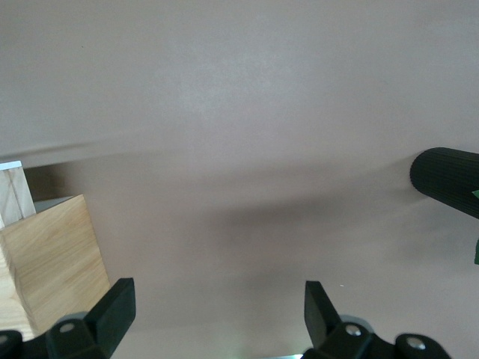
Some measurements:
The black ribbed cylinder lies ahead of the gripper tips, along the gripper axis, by 29.1 centimetres.
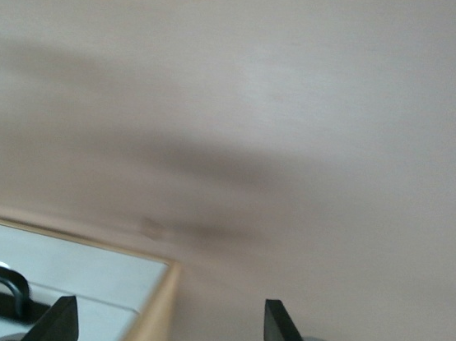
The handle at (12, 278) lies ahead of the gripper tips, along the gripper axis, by 9.1 centimetres.
